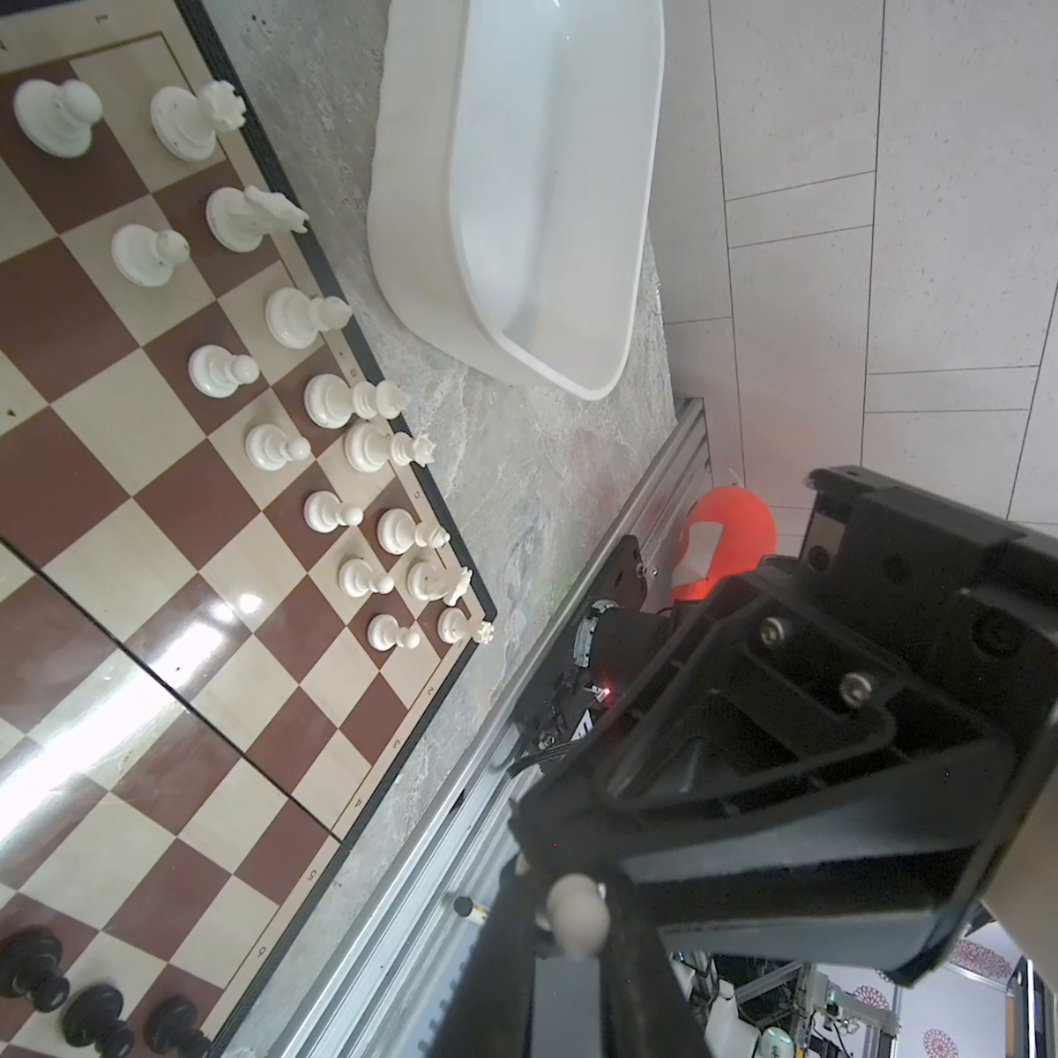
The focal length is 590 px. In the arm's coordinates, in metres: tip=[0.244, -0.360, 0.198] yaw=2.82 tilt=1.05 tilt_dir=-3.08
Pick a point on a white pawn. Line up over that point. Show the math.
White pawn: pixel (56, 112)
Spot straight below the gripper: (76, 705)
Offset right in the picture ≈ 0.004 m
Offset up in the picture ≈ 0.153 m
Picture right, in the arm's axes = (cos(yaw), sin(yaw)) = (cos(2.82), sin(2.82)) = (-0.949, 0.316)
Picture up, in the arm's axes = (-sin(yaw), cos(yaw)) = (-0.316, -0.949)
Move = offset right × picture right + offset up × picture up = 0.004 × (-0.949, 0.316) + 0.153 × (-0.316, -0.949) = (-0.052, -0.144) m
Target = tip + move = (0.244, -0.360) + (-0.052, -0.144) = (0.192, -0.504) m
Distance to move = √((-0.052)² + (-0.144)²) = 0.153 m
Already lined up (within 0.02 m)? 0.153 ≥ 0.02, so no
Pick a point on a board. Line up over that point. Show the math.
Board: pixel (74, 692)
Spot straight below the gripper: (76, 705)
Offset right in the picture ≈ 0.000 m
Offset up in the picture ≈ 0.004 m
Picture right, in the arm's axes = (cos(yaw), sin(yaw)) = (cos(2.82), sin(2.82)) = (-0.949, 0.316)
Picture up, in the arm's axes = (-sin(yaw), cos(yaw)) = (-0.316, -0.949)
Move = offset right × picture right + offset up × picture up = 0.000 × (-0.949, 0.316) + 0.004 × (-0.316, -0.949) = (-0.001, -0.004) m
Target = tip + move = (0.244, -0.360) + (-0.001, -0.004) = (0.243, -0.364) m
Distance to move = √((-0.001)² + (-0.004)²) = 0.004 m
Already lined up (within 0.02 m)? 0.004 < 0.02, so yes
